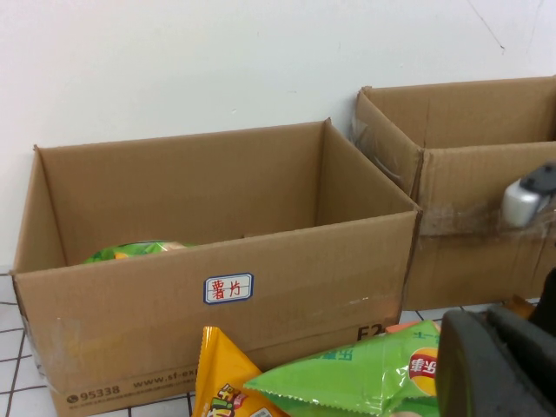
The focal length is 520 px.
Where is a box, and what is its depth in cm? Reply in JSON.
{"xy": [487, 264], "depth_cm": 52.9}
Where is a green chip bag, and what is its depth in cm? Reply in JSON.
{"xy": [380, 375], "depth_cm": 31.6}
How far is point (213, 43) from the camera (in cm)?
53.6
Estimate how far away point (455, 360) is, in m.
0.097
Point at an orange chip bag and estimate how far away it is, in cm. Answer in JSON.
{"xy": [224, 367], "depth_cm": 35.8}
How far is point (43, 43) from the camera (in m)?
0.494
